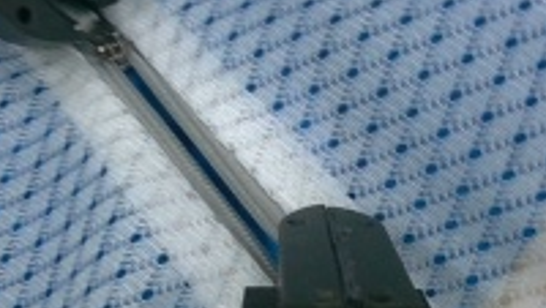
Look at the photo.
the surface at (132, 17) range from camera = 14 centimeters
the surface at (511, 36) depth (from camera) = 12 centimeters
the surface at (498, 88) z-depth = 12 centimeters
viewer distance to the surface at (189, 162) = 12 centimeters
